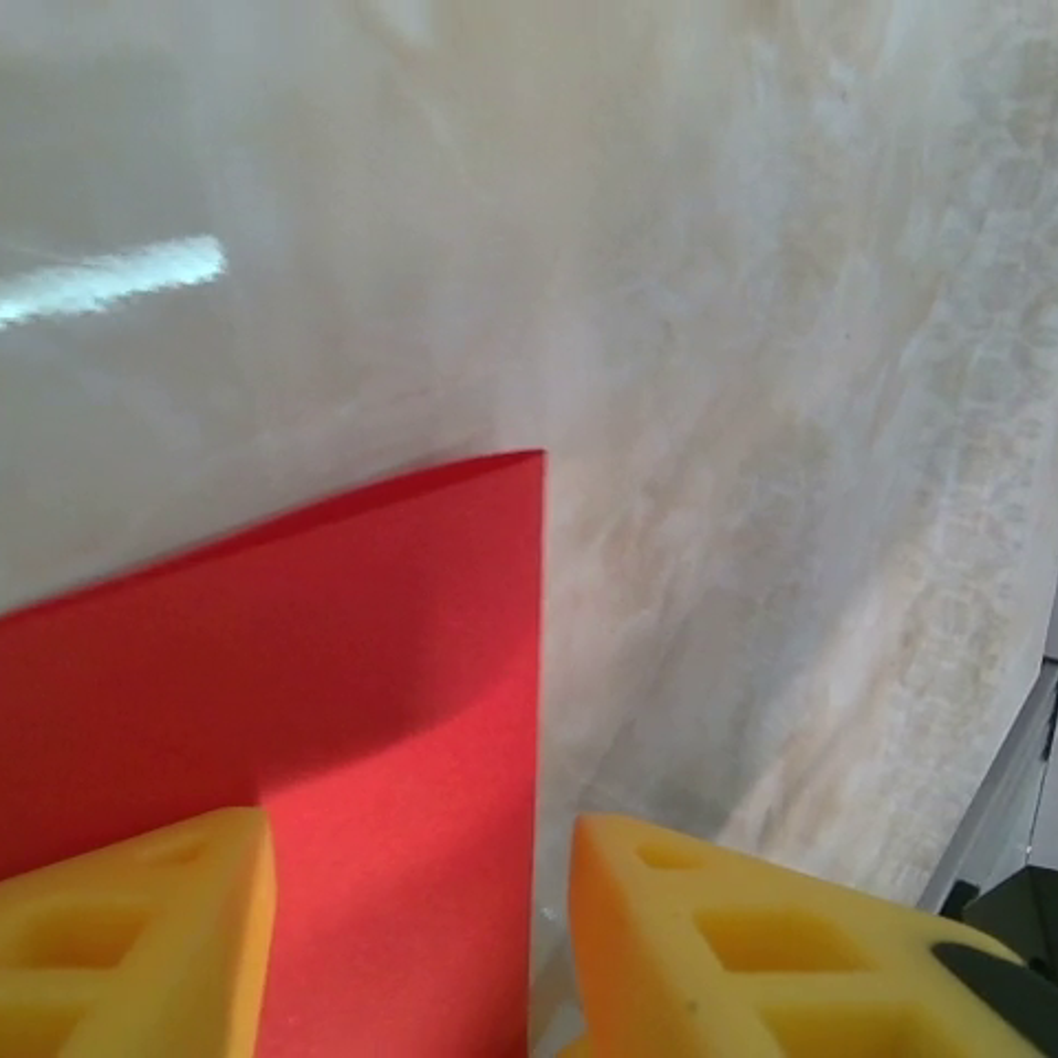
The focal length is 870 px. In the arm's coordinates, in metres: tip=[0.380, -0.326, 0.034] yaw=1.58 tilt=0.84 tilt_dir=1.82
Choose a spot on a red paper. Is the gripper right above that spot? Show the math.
Red paper: pixel (329, 666)
Spot straight below the gripper: (344, 807)
Gap right in the picture: about -0.003 m
Gap up in the picture: about 0.020 m
Picture right, in the arm's axes = (cos(yaw), sin(yaw)) = (cos(1.58), sin(1.58)) = (-0.009, 1.000)
Picture up, in the arm's axes = (-sin(yaw), cos(yaw)) = (-1.000, -0.009)
Move = gap right * picture right + gap up * picture up = -0.003 * (-0.009, 1.000) + 0.020 * (-1.000, -0.009) = (-0.020, -0.003) m
New position = tip + move = (0.380, -0.326) + (-0.020, -0.003) = (0.360, -0.329) m
Length of the move = sqrt((-0.020)^2 + (-0.003)^2) = 0.02022 m
Lined up (within 0.02 m)? 0.02022 >= 0.02, so no
